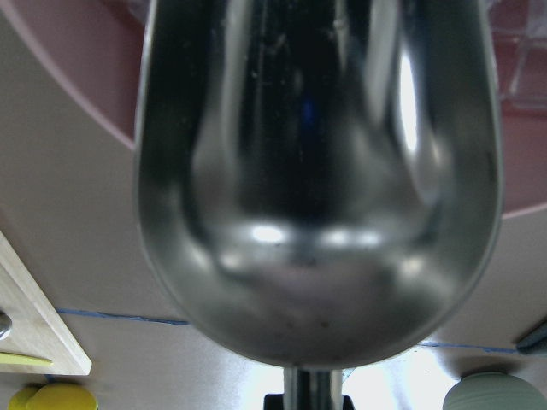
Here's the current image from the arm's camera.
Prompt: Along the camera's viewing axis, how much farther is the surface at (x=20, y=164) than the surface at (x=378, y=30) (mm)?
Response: Approximately 162 millimetres.

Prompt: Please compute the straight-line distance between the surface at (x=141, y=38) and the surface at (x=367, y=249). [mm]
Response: Approximately 95 millimetres.

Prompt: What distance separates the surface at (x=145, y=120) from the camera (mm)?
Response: Approximately 106 millimetres.

